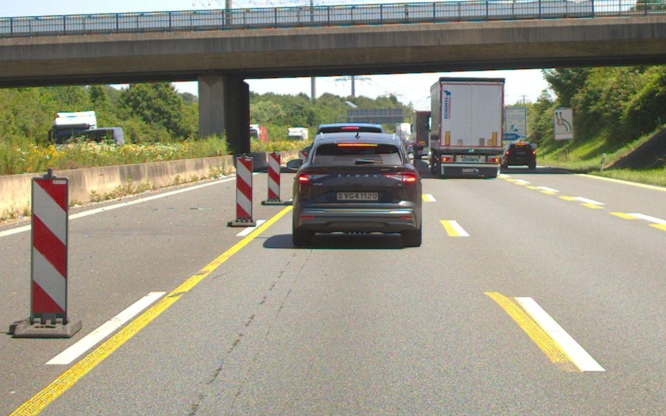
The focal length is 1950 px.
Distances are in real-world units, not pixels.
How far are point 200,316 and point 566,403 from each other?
585cm

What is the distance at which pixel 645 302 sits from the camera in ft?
59.7

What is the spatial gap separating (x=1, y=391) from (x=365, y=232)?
606 inches

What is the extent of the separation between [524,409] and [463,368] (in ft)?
6.27

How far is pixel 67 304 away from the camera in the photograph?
1484cm

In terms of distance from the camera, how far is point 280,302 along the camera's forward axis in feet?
59.0

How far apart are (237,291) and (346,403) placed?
319 inches

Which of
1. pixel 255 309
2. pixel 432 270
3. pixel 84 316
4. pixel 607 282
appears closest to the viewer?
pixel 84 316

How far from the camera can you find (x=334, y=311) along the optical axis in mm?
17206

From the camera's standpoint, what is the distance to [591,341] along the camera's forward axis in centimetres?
1466

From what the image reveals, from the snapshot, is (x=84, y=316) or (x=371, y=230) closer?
(x=84, y=316)

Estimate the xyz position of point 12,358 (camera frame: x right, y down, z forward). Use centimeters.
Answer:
(-217, 101, 1326)

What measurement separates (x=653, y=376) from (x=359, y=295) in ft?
21.0

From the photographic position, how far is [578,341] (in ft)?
47.9

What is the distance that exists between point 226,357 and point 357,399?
7.94ft

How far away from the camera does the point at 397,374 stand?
12454 mm

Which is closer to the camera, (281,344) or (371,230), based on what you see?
(281,344)

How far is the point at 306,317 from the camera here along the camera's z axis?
1651 cm

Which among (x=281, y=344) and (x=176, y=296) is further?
(x=176, y=296)

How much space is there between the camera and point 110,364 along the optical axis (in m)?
13.0

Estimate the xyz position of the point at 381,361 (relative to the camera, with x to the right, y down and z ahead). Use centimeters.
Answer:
(33, 104, 1332)

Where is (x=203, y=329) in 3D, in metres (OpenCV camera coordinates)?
(-1.02, 0.95, 15.36)

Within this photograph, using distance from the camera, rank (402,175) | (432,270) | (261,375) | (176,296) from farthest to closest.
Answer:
1. (402,175)
2. (432,270)
3. (176,296)
4. (261,375)
